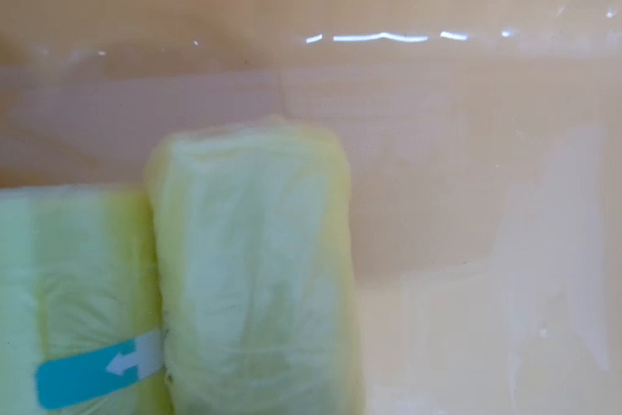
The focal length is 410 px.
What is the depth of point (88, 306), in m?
0.089
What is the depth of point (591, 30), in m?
0.149
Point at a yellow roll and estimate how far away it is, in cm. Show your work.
Location: (249, 188)
Endpoints: (165, 345), (355, 325)
Span in pixels = √((355 - 165)² + (345 - 325)²) = 191 px
True span ≈ 4.3 cm
Depth = focal length · true span / span in pixels = 410 · 4.3 / 191 = 9.2 cm
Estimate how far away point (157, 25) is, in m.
0.126
